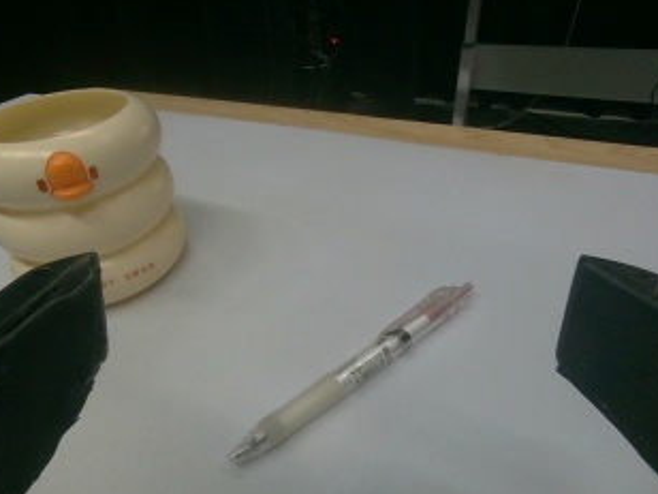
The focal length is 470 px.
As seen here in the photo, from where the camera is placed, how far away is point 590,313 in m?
0.08

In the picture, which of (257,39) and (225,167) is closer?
(225,167)

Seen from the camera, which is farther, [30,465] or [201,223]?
[201,223]

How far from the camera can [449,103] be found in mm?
1824

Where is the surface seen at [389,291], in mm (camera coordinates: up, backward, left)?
(-25, -261, -33)

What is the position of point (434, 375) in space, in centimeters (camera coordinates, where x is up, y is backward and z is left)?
(-5.8, -21.6, -4.7)

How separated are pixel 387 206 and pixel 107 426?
0.733ft

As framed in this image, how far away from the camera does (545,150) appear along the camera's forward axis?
44.1cm

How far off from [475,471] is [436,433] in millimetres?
19

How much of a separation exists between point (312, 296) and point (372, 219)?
8.6cm

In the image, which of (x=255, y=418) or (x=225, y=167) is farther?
(x=225, y=167)

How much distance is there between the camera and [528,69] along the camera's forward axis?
157.0 cm

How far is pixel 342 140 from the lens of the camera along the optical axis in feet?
1.40

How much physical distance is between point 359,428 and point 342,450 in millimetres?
12

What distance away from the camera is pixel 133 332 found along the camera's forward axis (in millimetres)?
238

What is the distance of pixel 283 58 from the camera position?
5.486 feet

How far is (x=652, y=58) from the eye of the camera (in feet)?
4.73

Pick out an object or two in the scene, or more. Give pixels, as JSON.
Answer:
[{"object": "clear pen", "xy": [359, 373]}]
